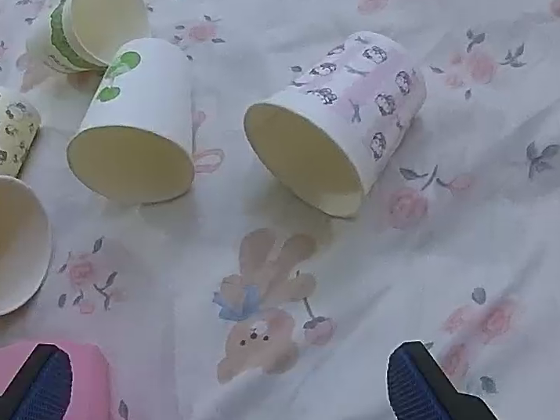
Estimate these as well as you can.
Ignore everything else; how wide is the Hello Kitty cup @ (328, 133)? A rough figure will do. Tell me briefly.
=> Maybe 0.05m.
